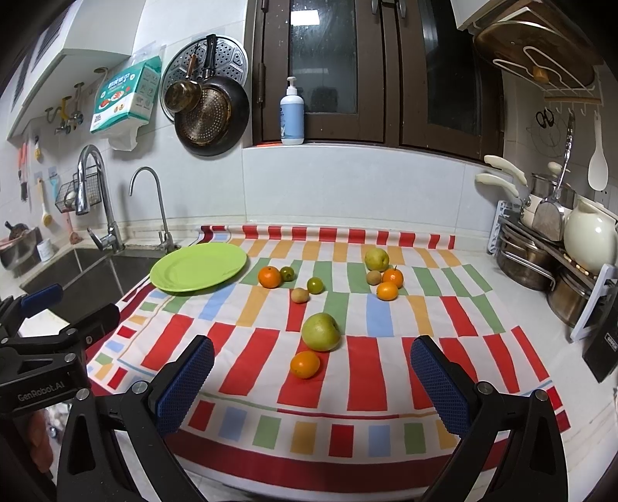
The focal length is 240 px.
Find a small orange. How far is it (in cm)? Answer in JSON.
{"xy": [269, 276], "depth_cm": 41.7}
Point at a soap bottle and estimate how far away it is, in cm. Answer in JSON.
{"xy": [292, 105], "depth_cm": 48.8}
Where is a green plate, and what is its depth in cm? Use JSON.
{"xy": [196, 267], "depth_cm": 48.6}
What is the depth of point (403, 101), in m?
0.499
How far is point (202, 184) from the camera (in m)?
0.603
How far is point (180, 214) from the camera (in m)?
0.655
